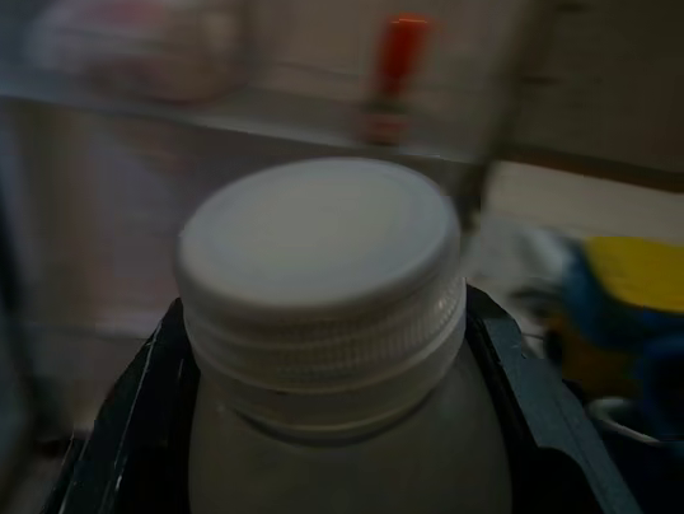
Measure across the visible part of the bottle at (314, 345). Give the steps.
Actual size ≈ 3.6 cm
Endpoints: (195, 352), (462, 337)
Size in pixels = √((462 − 195)² + (352 − 337)²) = 267 px
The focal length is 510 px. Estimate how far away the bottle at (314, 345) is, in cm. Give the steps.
Distance from the camera = focal length × actual size ÷ size in pixels = 510 × 3.6 ÷ 267 = 6.9 cm
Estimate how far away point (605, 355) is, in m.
0.884
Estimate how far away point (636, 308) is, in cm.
86.8
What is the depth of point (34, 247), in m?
0.450
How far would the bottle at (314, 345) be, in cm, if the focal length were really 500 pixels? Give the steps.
Distance from the camera = focal length × actual size ÷ size in pixels = 500 × 3.6 ÷ 267 = 6.7 cm
